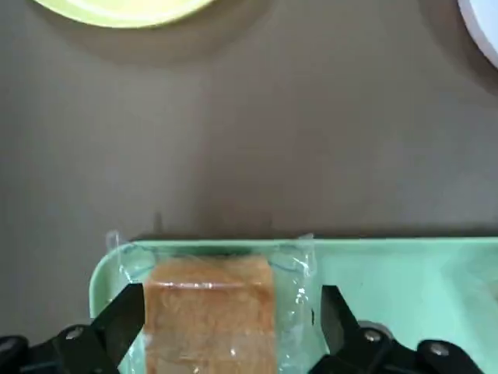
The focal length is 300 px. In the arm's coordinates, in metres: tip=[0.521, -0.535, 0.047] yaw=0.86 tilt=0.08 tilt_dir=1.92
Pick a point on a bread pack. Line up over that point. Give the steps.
Bread pack: pixel (208, 301)
Spot straight below the gripper: (234, 287)
Gap right in the image ≈ -0.013 m
Gap up in the image ≈ -0.008 m
Image right, in the arm's axes = (cos(yaw), sin(yaw)) = (cos(0.86), sin(0.86)) = (0.652, 0.758)
Image up, in the arm's axes = (-sin(yaw), cos(yaw)) = (-0.758, 0.652)
Move = gap right · image right + gap up · image up = -0.013 · (0.652, 0.758) + (-0.008) · (-0.758, 0.652) = (-0.002, -0.015) m
Goal = tip + move = (0.521, -0.535) + (-0.002, -0.015) = (0.519, -0.550) m
Length of the move = √((-0.002)² + (-0.015)²) = 0.015 m
Lined up before moving (within 0.02 m)? 0.015 < 0.02, so yes
